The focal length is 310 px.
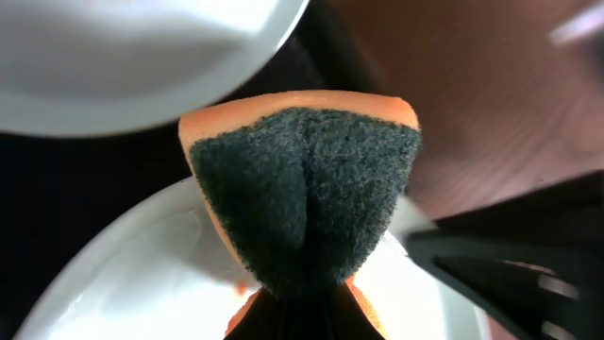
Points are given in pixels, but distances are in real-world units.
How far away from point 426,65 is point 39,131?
8.37 inches

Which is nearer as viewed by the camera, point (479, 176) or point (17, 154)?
point (17, 154)

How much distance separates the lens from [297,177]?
66mm

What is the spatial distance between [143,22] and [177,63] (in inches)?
0.79

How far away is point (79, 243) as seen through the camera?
0.381 feet

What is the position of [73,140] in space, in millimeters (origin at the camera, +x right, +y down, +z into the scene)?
(-89, -12, 116)

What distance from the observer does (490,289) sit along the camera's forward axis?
125mm

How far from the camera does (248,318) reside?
0.201ft

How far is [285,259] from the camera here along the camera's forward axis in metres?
0.068

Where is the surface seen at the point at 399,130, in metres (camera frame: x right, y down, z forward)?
(0.022, -0.009, 0.071)

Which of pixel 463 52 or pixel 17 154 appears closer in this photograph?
pixel 17 154

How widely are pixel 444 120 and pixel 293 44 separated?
4.76 inches

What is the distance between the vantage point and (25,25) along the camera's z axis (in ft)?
0.350

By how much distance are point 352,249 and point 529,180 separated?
0.255 m

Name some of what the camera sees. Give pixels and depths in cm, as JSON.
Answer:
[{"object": "green-and-orange sponge", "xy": [307, 189], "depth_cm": 6.7}]

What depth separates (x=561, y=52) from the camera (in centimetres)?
28.9

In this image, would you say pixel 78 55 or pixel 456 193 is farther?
pixel 456 193

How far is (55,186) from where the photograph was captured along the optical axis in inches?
4.47
